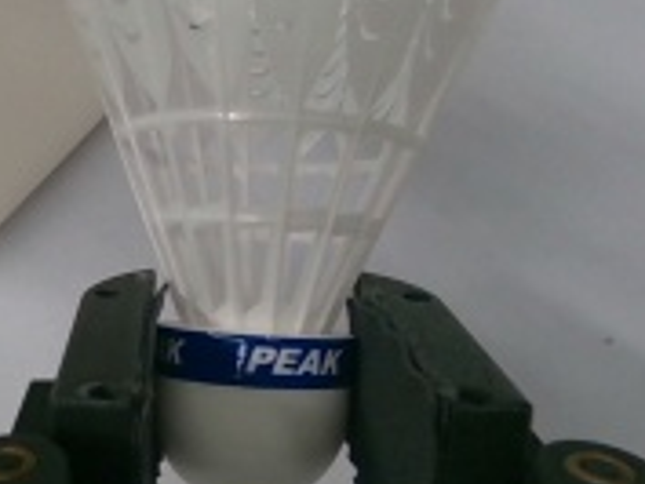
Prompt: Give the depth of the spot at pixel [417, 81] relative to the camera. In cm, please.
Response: 7.7 cm

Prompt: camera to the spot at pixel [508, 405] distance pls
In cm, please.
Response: 7.1 cm

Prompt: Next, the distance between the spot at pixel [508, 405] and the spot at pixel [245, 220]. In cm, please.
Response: 2.9 cm

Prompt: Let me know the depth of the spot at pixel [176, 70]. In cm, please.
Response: 7.3 cm

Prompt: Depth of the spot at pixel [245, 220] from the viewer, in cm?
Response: 7.6 cm

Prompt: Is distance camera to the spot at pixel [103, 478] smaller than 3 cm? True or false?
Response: false

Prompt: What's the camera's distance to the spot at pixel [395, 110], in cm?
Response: 7.7 cm

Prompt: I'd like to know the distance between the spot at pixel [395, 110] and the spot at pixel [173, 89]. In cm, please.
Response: 2.1 cm

